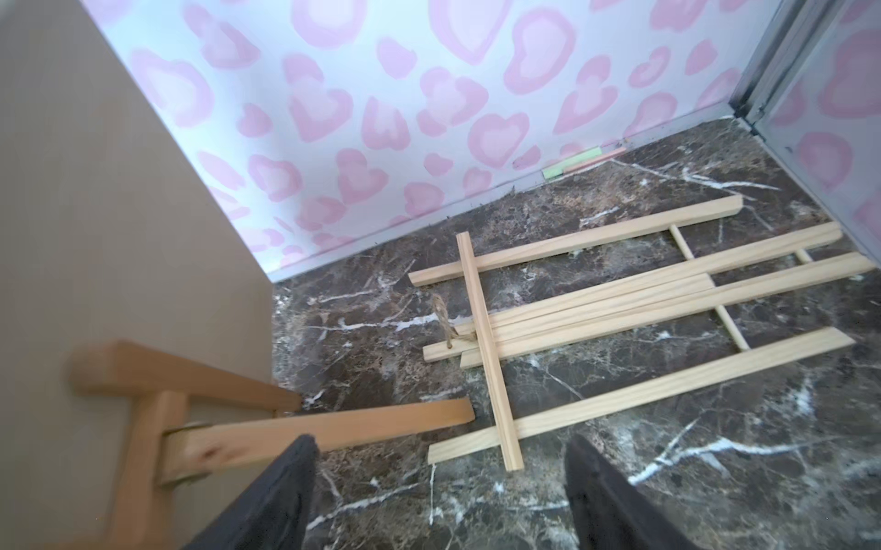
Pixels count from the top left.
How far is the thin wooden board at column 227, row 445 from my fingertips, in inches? 5.0 inches
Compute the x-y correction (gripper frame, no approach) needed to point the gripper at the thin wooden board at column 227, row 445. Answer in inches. 4.3 inches to the left and 2.2 inches down
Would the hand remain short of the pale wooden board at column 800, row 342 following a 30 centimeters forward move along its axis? no
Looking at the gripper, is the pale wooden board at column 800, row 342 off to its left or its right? right
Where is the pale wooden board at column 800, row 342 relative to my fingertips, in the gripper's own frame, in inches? 11.2 inches to the right, 2.5 inches down and 5.3 inches forward
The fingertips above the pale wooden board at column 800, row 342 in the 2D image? no
